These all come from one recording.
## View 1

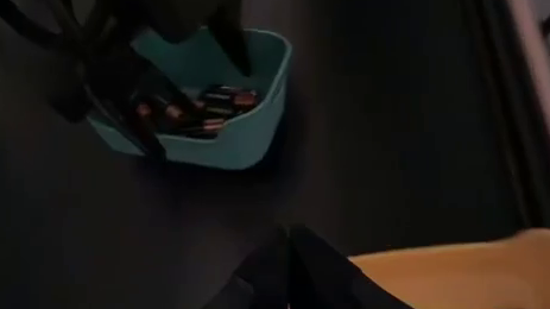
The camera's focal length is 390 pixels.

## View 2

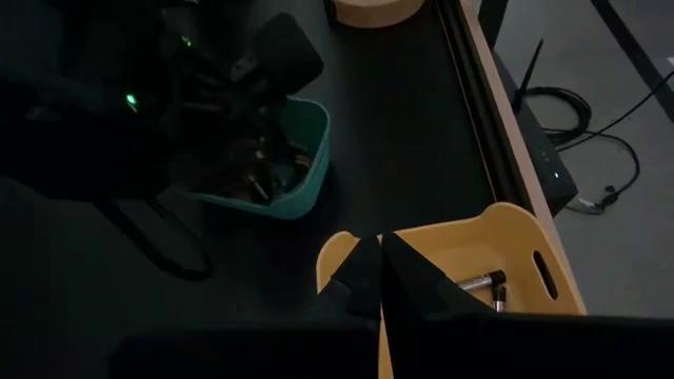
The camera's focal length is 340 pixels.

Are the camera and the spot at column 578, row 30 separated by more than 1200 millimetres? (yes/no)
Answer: yes
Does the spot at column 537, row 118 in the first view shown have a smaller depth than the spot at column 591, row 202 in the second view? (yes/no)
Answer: yes
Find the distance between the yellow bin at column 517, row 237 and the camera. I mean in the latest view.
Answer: 251 millimetres
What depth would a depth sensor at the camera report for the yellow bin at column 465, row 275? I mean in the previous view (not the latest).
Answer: 249 millimetres
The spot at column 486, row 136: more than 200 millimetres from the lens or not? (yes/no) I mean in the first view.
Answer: yes
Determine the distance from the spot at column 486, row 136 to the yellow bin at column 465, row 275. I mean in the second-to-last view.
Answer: 104 millimetres
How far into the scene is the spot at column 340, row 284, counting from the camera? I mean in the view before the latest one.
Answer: 70 millimetres
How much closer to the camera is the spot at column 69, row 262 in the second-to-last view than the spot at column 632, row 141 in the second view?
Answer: 889 millimetres
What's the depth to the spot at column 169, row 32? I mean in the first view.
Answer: 195 millimetres
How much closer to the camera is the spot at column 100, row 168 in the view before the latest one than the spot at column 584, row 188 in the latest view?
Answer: 786 millimetres
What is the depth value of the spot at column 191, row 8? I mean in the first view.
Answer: 193 millimetres
